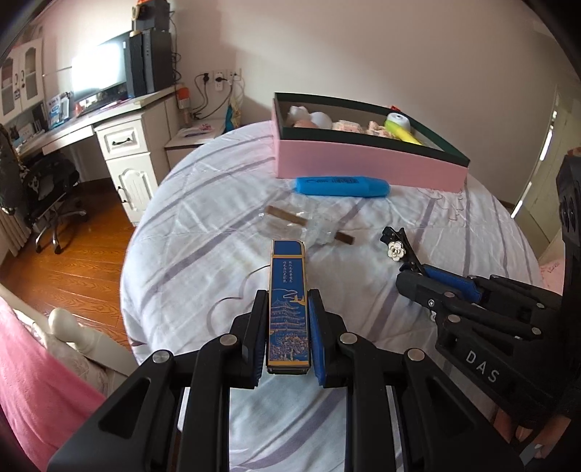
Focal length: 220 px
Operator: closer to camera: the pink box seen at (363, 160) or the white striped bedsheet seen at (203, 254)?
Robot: The white striped bedsheet.
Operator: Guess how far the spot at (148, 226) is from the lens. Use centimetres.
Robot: Roughly 17.0 cm.
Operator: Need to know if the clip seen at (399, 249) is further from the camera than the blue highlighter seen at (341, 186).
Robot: No.
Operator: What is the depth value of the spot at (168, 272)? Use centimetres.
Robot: Roughly 14.0 cm.
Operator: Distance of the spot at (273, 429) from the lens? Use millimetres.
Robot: Roughly 80 mm.
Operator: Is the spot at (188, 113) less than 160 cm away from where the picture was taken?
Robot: Yes.
